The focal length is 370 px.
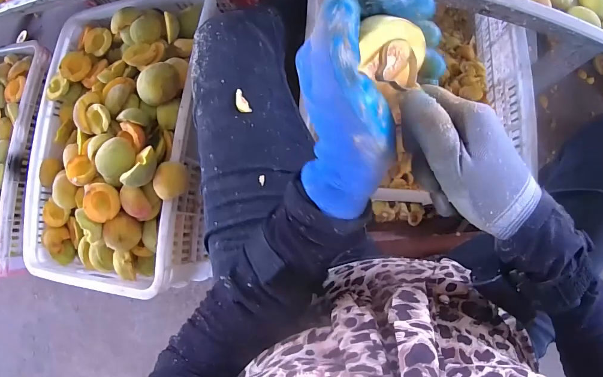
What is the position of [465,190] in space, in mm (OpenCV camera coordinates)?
(101, 0, 212)

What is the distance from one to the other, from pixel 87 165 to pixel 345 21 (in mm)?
485

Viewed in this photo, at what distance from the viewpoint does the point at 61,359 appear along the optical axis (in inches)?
32.06

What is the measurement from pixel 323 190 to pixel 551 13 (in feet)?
1.13

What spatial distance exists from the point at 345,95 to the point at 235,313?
0.546ft

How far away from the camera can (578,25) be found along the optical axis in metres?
0.31

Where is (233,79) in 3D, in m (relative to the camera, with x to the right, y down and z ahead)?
(-0.075, -0.119, 0.387)

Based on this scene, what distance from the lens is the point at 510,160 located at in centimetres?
20.8

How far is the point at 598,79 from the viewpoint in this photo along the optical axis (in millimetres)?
703

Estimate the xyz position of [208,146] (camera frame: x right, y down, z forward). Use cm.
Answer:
(-10.5, -4.8, 40.7)

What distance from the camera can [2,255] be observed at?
559 millimetres

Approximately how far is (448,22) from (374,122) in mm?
672

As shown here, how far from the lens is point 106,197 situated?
0.50 m

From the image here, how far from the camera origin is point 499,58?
0.54 metres

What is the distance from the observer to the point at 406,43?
21.7 cm

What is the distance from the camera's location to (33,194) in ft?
1.85
